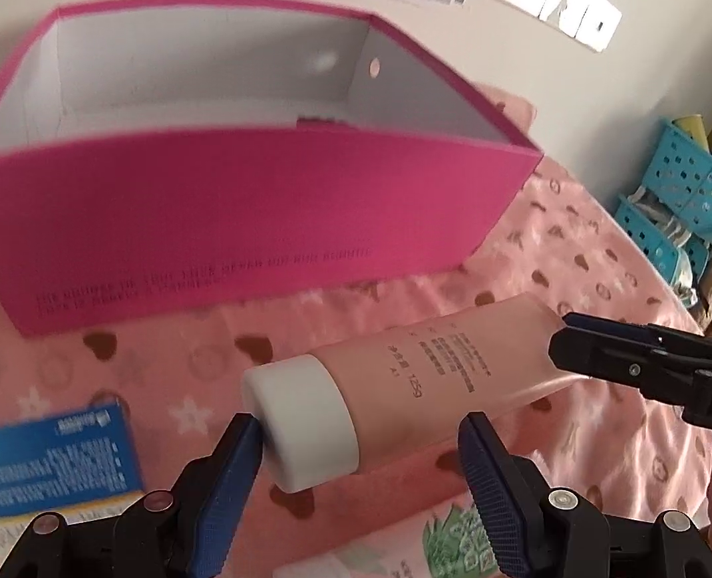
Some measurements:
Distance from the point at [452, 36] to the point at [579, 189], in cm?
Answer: About 25.4cm.
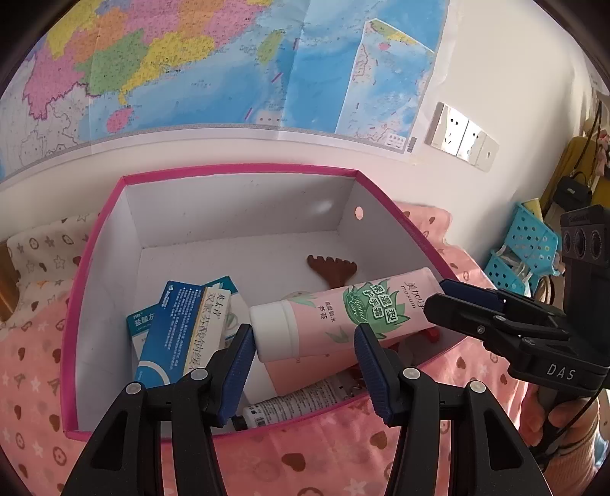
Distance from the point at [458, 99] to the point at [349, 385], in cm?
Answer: About 46.4cm.
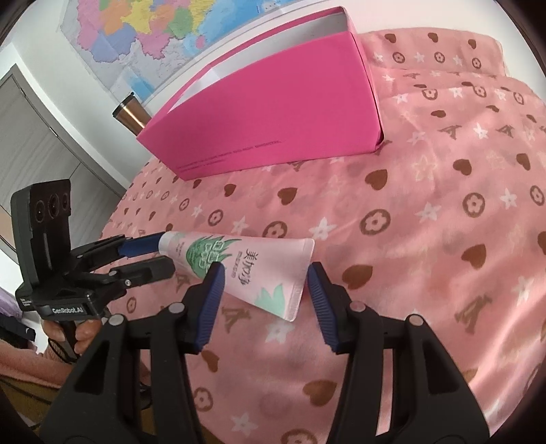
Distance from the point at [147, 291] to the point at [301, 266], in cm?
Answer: About 18.7cm.
